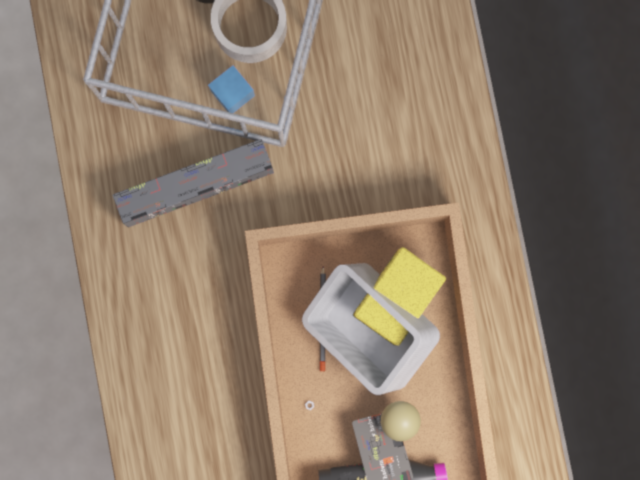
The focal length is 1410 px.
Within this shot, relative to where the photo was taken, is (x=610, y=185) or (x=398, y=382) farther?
(x=610, y=185)

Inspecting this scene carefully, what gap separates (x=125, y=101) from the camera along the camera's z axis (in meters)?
1.788

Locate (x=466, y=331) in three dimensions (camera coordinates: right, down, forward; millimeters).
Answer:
(175, 109, 1693)

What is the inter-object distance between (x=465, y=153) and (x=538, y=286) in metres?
0.770

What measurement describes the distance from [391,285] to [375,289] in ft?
0.064

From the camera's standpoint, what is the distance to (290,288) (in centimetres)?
177.0

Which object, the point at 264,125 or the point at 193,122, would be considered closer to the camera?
the point at 264,125

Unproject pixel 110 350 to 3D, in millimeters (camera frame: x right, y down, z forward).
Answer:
(-261, 138, 1766)

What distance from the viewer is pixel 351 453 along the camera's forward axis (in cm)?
175.1

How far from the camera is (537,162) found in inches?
89.87

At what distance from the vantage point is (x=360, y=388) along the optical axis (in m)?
1.758

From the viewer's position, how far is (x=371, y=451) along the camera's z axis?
1.704 meters

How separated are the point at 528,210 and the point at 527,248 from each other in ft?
0.366

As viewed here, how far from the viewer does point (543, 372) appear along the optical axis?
5.784 feet

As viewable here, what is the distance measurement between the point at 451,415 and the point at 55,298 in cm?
103.5

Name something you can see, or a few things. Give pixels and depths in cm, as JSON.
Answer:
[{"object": "sponge", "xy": [403, 291], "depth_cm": 167.7}, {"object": "box", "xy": [193, 183], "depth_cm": 173.7}]

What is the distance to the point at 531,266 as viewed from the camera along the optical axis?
2.540m

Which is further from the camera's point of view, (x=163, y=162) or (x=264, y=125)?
(x=163, y=162)
